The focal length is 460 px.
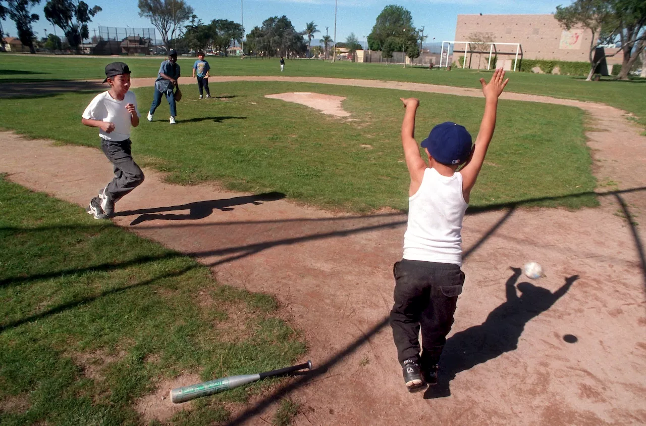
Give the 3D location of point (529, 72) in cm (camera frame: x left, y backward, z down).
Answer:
(-2962, -6525, -2011)

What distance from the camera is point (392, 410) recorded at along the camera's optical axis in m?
2.72

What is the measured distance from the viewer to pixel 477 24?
75125 millimetres

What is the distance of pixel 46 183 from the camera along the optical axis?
654cm

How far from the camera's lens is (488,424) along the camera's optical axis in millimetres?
2645

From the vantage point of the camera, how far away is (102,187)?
647 cm

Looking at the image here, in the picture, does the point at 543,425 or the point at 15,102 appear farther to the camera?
the point at 15,102

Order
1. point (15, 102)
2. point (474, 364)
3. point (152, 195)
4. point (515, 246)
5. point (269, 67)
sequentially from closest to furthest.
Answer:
point (474, 364)
point (515, 246)
point (152, 195)
point (15, 102)
point (269, 67)

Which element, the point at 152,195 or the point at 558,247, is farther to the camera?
the point at 152,195

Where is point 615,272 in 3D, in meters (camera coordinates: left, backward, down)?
(-2.89, -4.50, 0.58)

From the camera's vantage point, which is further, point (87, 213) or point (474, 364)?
point (87, 213)

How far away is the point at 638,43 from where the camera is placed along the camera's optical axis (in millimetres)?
51688

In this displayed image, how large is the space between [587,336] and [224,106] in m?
13.5

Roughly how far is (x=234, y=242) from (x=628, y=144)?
11064 millimetres

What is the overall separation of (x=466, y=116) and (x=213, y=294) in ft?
42.2

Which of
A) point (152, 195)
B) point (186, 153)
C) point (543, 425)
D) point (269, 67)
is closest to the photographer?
point (543, 425)

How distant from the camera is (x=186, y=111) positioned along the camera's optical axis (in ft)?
45.1

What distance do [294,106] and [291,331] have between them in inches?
514

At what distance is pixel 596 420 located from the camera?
106 inches

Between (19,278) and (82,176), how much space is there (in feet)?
11.3

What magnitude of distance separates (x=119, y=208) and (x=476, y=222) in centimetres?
448

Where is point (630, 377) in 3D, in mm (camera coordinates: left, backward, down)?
(-2060, -3049, 1102)

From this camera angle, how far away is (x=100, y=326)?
3287 mm
